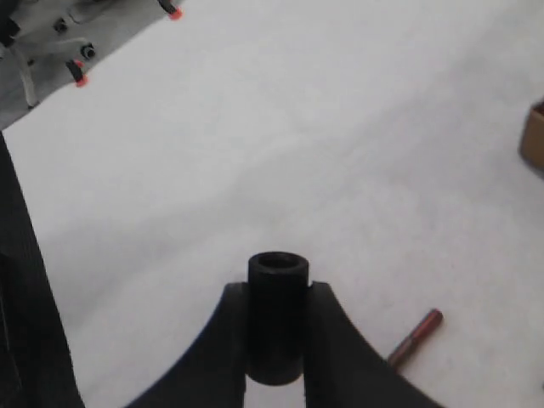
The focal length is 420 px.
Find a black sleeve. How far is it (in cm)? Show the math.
Pixel: (278, 326)
Endpoints: (275, 385), (279, 252)
Size in pixels = √((279 − 275)² + (385 − 252)²) = 133 px
True size ≈ 3.5 cm
Distance from the camera = focal length × true size ÷ size in pixels = 420 × 3.5 ÷ 133 = 11.1 cm
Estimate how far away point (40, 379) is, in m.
0.38
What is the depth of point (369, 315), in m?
0.32
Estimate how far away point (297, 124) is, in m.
0.44
